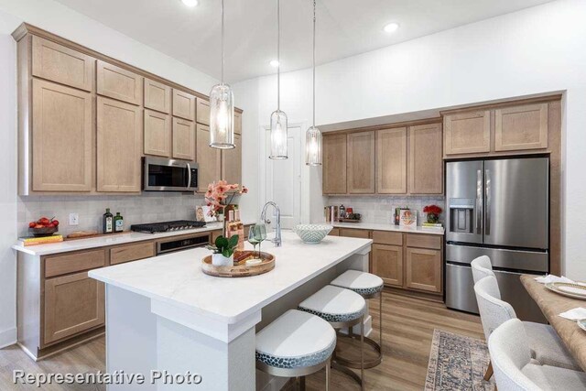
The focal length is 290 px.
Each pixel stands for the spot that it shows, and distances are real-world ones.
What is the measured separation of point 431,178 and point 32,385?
4410 millimetres

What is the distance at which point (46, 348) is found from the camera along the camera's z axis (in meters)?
2.34

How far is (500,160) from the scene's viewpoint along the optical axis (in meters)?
3.00

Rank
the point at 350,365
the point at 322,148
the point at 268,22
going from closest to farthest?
the point at 350,365 < the point at 268,22 < the point at 322,148

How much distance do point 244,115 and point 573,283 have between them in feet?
14.2

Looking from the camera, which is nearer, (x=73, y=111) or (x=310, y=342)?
(x=310, y=342)

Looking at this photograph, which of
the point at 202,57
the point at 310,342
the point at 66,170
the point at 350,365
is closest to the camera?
the point at 310,342

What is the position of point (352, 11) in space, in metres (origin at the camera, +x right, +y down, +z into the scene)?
(0.61, -1.87, 2.90)

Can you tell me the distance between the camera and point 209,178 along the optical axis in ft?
13.5

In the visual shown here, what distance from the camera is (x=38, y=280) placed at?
2.27m

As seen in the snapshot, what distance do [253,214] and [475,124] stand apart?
3.28 m

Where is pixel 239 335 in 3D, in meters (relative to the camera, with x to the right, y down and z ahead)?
(-0.21, 0.56, 1.14)

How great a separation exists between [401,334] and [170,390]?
85.1 inches

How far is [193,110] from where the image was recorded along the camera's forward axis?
388cm

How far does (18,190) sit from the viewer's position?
99.9 inches

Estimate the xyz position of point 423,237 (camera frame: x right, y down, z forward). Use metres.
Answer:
(1.64, 0.53, 3.58)

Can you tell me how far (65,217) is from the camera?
2.87m

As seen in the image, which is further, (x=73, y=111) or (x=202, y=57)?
(x=202, y=57)

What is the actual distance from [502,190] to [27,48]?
4.64 metres

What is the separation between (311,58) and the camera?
393cm

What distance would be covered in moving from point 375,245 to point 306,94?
2.39m

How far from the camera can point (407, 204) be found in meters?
4.24
